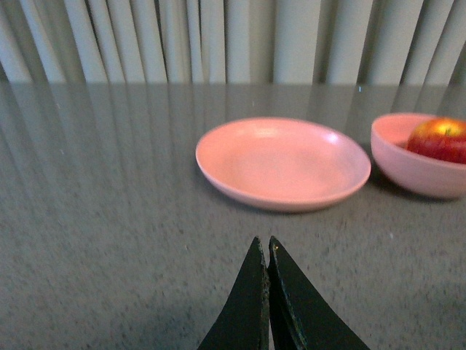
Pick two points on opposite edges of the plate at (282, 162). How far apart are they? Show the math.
True span ≈ 18.3 cm
Edge pixels: (195, 156), (369, 172)
Span in the image = √((369 − 195)² + (172 − 156)²) = 175 px
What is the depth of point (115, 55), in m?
0.657
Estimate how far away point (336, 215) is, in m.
0.278
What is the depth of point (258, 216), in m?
0.276
